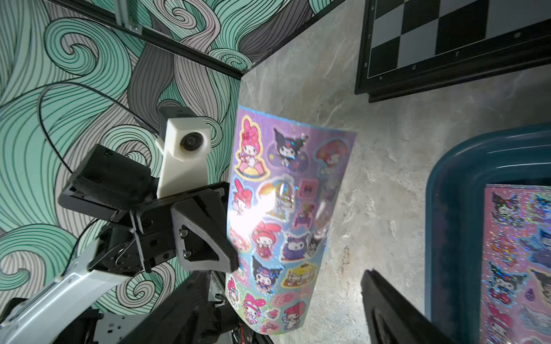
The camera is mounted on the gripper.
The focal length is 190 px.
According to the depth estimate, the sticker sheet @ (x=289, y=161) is 10 centimeters from the camera.
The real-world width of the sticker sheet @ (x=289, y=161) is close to 7 centimeters.
